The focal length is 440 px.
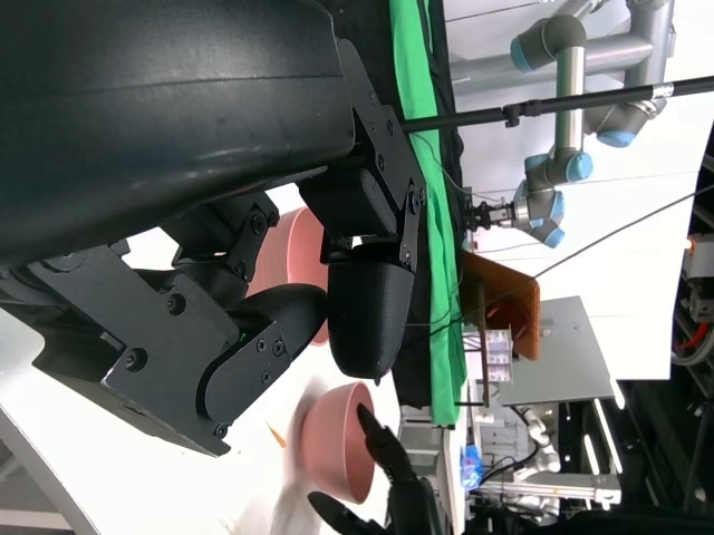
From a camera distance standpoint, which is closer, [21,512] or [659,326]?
[21,512]

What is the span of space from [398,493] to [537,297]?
905 millimetres

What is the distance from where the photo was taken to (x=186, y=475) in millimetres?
283

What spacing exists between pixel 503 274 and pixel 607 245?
1.294 metres

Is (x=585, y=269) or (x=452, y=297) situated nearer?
(x=452, y=297)

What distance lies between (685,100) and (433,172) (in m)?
1.518

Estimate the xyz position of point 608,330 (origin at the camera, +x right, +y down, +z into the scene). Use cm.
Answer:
(138.6, 35.6, 248.2)

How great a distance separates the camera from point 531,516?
264.6cm

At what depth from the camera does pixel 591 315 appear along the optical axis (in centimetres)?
245.6

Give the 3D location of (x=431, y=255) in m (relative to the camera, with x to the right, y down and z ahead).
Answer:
(0.149, -0.026, 0.971)

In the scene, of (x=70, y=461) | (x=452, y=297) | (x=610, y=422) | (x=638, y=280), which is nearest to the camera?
(x=70, y=461)

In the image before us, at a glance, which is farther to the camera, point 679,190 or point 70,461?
point 679,190

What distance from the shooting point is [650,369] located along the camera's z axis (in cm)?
255.8

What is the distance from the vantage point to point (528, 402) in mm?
1510

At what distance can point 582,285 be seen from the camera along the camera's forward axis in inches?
93.32

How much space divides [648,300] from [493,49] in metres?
1.528

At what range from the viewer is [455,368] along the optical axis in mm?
1145

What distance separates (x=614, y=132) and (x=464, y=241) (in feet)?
2.252

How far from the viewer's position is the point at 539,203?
4.357 feet

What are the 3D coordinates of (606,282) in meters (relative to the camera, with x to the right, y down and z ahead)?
(1.287, 0.080, 2.327)

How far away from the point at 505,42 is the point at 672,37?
64.0 centimetres

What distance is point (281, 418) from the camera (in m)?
0.415

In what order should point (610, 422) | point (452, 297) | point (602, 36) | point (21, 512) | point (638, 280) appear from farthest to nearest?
point (610, 422)
point (638, 280)
point (602, 36)
point (452, 297)
point (21, 512)
